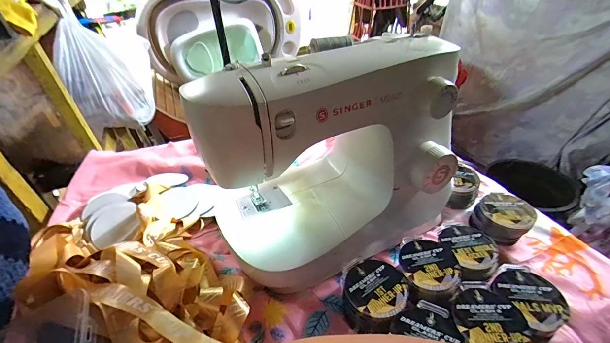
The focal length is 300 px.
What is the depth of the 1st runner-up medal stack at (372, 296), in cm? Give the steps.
Opposite edges: (375, 259), (375, 333)
Actual span ≈ 9.3 cm
Span in pixels = 333 - 259 = 74 px
Distance = focal length · actual span / span in pixels = 300 · 9.3 / 74 = 37.7 cm
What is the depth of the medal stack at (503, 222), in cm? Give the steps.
Opposite edges: (479, 200), (527, 232)
Actual span ≈ 9.1 cm
Span in pixels = √((527 - 479)² + (232 - 200)²) = 58 px
Distance = focal length · actual span / span in pixels = 300 · 9.1 / 58 = 47.1 cm
